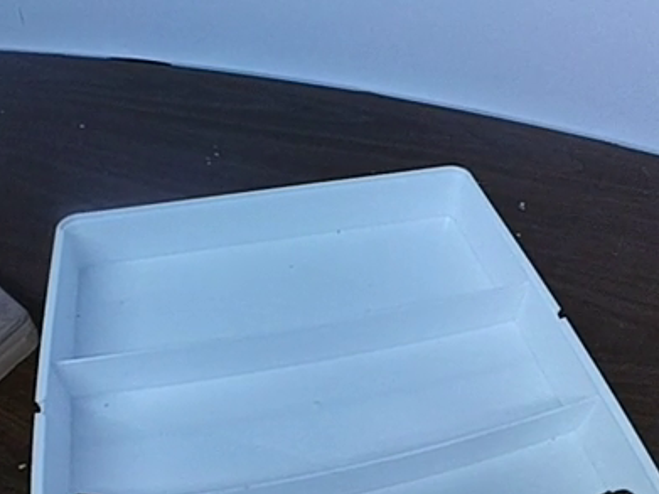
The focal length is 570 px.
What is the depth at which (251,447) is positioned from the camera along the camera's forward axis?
26.7 centimetres

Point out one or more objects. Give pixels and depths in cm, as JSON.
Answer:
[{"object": "white tray", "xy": [302, 338], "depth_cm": 30.3}]

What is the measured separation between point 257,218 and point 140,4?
366 mm

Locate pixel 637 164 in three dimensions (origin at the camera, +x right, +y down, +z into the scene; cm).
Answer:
(28.5, -7.5, 47.3)

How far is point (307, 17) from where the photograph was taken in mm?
536

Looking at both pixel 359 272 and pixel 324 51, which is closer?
pixel 359 272

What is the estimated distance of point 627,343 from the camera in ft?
1.059

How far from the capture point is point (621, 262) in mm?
377

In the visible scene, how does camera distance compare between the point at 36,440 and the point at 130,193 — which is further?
the point at 130,193

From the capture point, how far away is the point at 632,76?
47.7 centimetres

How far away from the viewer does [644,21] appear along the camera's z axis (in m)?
0.439

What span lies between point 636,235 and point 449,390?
0.220m

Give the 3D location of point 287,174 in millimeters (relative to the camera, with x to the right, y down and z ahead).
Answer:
(-32, -56, 437)

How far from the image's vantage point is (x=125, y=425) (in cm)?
27.1

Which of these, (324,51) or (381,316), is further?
(324,51)

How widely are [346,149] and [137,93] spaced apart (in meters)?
0.227

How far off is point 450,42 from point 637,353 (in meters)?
0.336

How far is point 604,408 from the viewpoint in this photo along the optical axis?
24.8cm
